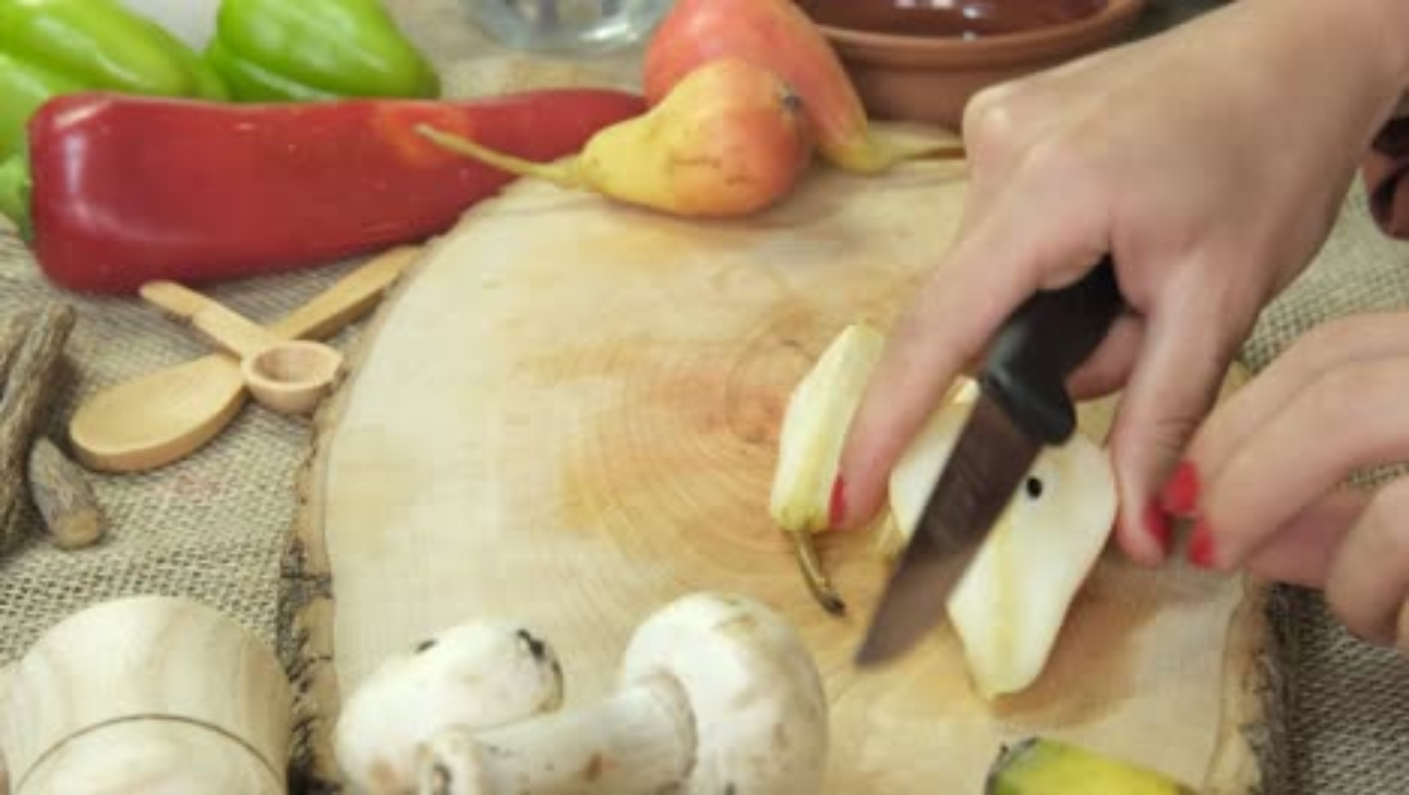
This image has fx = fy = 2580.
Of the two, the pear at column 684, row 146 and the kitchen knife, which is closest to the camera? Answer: The kitchen knife.
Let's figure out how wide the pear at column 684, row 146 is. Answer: About 4.0 cm.
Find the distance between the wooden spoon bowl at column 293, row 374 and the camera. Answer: About 78.7 cm.
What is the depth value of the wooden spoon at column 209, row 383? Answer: About 78.2 cm.
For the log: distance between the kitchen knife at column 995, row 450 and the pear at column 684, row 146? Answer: About 22.6 cm.
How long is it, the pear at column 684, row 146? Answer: About 11.7 cm.
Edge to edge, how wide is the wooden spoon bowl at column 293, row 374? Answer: About 2.1 cm.
